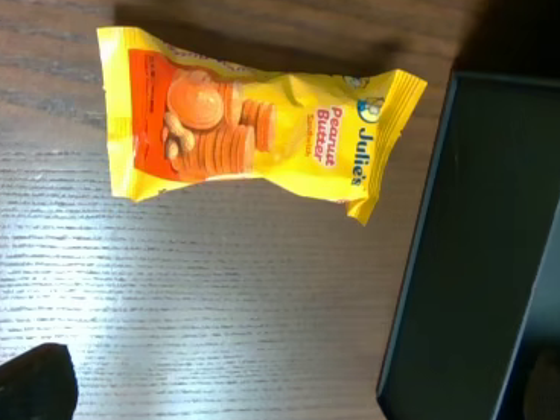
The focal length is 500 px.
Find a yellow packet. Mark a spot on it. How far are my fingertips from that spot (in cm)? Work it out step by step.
Where the fingertips would meet: at (291, 371), depth: about 9.5 cm
Yellow packet: at (213, 119), depth: about 18.0 cm
Ahead = object depth - fingertip depth = 18.0 - 9.5 = 8.5 cm
Right of the fingertips: about -2.9 cm
Down from the fingertips: about -6.2 cm
Distance = sqrt(ahead^2 + right^2 + down^2) = sqrt(8.5^2 + (-2.9)^2 + (-6.2)^2) = 10.9 cm
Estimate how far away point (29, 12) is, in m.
0.18
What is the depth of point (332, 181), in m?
0.20
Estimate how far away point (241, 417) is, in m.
0.26
